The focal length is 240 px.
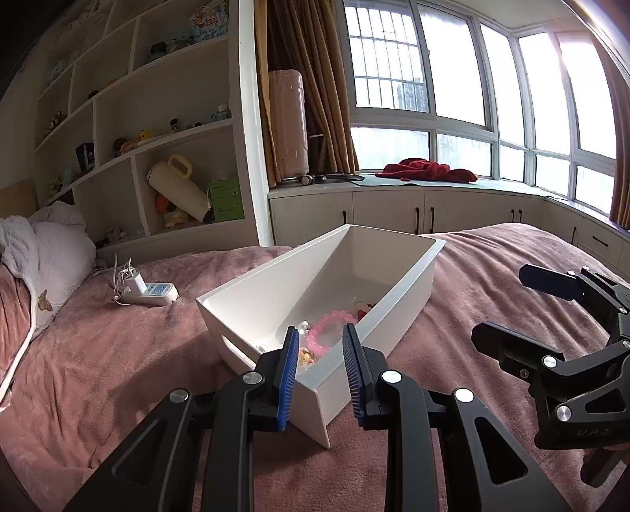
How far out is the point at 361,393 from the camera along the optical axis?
75 mm

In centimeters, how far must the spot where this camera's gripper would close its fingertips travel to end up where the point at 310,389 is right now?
3.8

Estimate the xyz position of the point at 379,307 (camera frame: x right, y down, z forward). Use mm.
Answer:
(53, 30, 200)

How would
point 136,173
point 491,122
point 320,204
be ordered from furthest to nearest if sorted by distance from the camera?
point 491,122, point 320,204, point 136,173

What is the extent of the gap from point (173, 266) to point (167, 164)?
1.166ft

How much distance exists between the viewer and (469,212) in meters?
1.054

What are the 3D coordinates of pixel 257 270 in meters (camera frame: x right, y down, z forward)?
(-0.075, -0.002, 0.299)

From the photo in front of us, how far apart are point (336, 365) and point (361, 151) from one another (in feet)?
5.345

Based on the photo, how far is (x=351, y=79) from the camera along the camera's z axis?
1211 mm

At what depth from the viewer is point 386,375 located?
3.09 inches

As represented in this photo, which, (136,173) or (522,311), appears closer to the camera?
(522,311)

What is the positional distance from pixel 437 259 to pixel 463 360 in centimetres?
27.2

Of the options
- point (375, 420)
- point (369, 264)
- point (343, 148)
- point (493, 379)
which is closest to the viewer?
point (375, 420)

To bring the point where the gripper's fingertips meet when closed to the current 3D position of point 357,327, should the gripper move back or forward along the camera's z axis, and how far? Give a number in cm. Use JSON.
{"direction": "forward", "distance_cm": 4.9}

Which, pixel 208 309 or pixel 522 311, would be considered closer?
pixel 208 309

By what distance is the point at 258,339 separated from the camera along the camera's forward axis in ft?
1.018

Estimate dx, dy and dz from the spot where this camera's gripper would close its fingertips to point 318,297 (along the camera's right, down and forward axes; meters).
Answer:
(0.002, 0.006, 0.255)

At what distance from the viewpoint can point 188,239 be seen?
2.191 ft

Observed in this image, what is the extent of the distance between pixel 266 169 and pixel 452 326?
3.191 feet

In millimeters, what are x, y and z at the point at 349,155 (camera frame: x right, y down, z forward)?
(191, -699, 1328)

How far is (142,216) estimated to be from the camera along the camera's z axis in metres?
0.624

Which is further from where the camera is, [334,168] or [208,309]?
[334,168]

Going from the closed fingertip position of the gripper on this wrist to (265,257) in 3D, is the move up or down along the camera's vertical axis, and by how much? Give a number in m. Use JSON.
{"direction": "up", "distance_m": 0.068}

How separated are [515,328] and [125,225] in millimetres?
1206

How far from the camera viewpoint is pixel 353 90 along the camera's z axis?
4.105ft

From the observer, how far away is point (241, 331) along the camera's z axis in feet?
0.943

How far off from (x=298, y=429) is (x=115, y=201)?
1.045 meters
